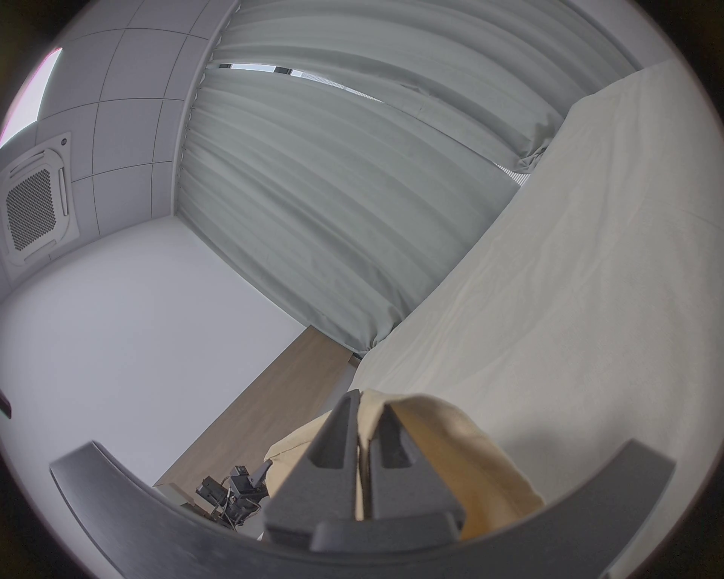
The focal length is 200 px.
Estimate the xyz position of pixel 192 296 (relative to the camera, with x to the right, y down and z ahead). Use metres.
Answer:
(-1.268, 0.046, 1.182)

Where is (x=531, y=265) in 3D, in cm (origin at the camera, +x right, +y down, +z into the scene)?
(38.0, -5.6, 35.1)

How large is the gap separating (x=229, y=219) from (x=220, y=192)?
23.7 centimetres

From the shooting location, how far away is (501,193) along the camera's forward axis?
71.0 centimetres

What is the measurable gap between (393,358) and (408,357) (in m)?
0.152

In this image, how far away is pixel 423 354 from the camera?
599 millimetres

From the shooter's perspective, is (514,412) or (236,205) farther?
(236,205)

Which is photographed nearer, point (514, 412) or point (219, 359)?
point (514, 412)

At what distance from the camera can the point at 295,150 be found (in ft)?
3.049

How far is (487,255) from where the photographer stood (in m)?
0.625

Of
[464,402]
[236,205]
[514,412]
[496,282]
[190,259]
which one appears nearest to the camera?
[514,412]

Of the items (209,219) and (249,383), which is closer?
(249,383)

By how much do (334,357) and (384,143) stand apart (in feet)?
4.325

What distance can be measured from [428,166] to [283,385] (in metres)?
1.382

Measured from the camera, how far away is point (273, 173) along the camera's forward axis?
102.5 cm

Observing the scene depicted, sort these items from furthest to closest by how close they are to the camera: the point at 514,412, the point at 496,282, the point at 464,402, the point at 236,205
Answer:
the point at 236,205, the point at 496,282, the point at 464,402, the point at 514,412

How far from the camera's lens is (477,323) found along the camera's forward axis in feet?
1.417

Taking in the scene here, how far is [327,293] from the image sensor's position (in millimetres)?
1297

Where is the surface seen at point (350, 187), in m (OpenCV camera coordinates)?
(-0.058, -0.530, 0.937)

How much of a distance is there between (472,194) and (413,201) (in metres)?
0.279

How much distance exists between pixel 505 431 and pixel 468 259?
0.746 m

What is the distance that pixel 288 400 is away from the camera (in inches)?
38.73

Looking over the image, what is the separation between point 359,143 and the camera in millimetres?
821
